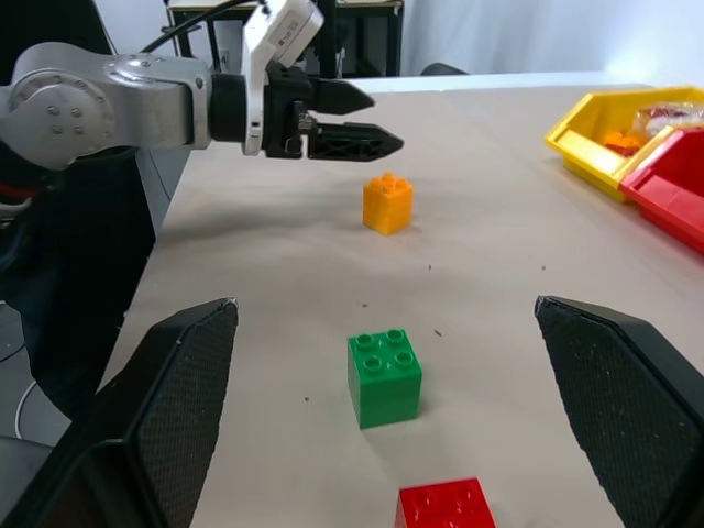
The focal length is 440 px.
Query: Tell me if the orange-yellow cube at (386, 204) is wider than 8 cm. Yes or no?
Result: no
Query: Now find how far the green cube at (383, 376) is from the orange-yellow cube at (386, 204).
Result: 17.8 cm
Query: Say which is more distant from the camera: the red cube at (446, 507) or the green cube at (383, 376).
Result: the green cube
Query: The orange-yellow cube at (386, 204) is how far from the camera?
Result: 34.9 cm
